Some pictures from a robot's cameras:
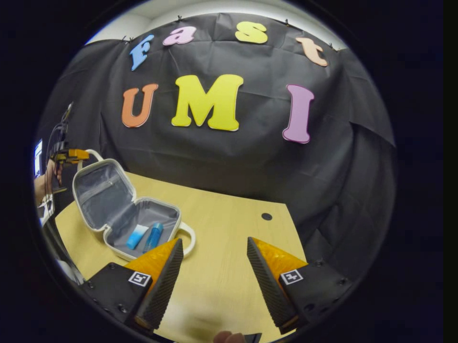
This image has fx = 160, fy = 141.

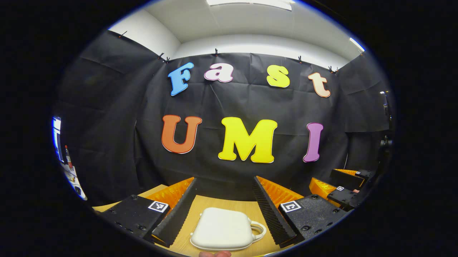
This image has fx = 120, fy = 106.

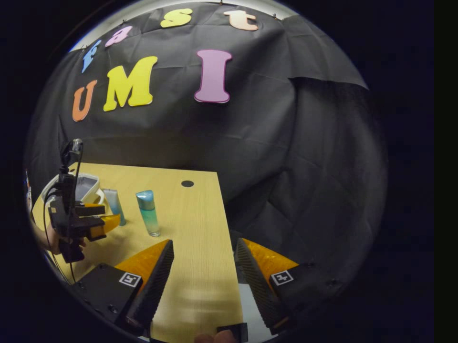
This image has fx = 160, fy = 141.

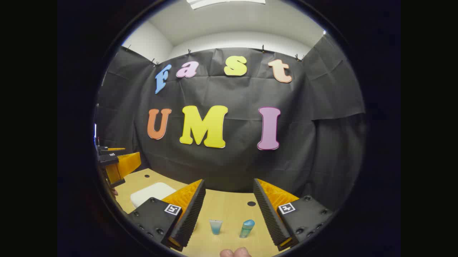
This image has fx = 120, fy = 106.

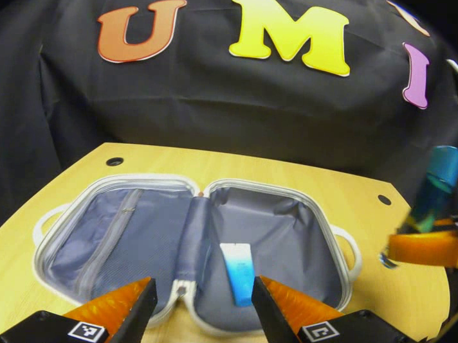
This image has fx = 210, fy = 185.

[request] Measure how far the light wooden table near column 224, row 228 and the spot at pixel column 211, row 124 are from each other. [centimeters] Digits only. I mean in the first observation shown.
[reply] 57.5
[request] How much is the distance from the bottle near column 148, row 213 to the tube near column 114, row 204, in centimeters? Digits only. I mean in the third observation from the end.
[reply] 11.6
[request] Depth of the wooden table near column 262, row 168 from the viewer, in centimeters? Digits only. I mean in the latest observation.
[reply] 58.0
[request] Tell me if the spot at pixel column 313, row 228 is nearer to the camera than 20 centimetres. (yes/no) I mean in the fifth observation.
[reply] no
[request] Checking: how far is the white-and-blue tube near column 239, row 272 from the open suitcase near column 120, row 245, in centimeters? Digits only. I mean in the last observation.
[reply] 17.0
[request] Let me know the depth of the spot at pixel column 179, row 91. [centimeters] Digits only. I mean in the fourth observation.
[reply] 90.6
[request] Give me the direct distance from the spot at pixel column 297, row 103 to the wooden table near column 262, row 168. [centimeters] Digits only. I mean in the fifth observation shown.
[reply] 23.7
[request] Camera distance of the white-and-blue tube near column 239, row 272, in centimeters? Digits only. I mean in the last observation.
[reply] 24.4
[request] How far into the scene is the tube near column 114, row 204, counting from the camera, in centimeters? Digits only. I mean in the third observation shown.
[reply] 33.0
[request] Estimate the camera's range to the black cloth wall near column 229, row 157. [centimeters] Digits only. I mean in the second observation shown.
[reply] 62.2
